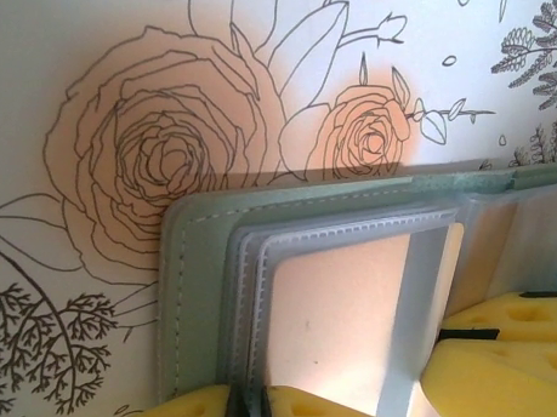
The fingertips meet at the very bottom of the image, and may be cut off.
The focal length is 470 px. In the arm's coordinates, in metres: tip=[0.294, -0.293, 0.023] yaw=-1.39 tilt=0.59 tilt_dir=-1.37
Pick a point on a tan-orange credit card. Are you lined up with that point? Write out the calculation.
Tan-orange credit card: at (333, 319)
Going straight down, the gripper lands at: (248, 406)
Gap right in the picture ≈ 0.019 m
Gap up in the picture ≈ 0.015 m
Picture right, in the arm's axes = (cos(yaw), sin(yaw)) = (cos(-1.39), sin(-1.39)) = (0.180, -0.984)
Picture up, in the arm's axes = (-sin(yaw), cos(yaw)) = (0.984, 0.180)
Move = gap right × picture right + gap up × picture up = 0.019 × (0.180, -0.984) + 0.015 × (0.984, 0.180) = (0.018, -0.016) m
New position = tip + move = (0.294, -0.293) + (0.018, -0.016) = (0.312, -0.309) m
Length of the move = √(0.018² + (-0.016)²) = 0.024 m
Lined up (within 0.02 m)? 0.024 ≥ 0.02, so no
